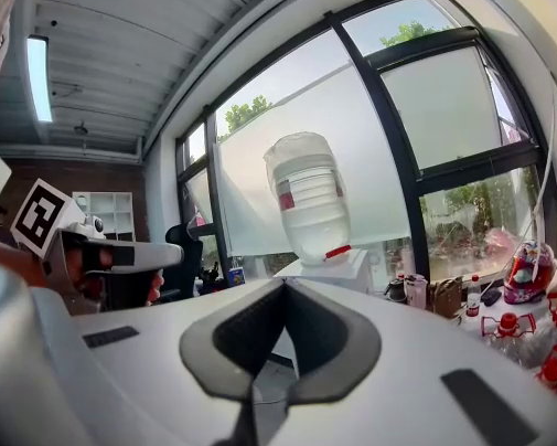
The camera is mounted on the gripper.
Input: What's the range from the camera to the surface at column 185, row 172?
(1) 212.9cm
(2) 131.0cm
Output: 1
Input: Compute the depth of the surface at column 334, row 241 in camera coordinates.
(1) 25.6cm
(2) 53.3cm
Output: 2
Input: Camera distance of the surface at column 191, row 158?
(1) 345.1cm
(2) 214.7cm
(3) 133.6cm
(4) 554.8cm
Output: 2
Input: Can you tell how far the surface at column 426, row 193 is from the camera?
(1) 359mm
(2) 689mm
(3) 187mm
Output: 2
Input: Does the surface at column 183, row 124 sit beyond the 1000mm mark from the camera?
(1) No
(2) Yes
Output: 2
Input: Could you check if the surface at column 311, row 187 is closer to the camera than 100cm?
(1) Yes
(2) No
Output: 1
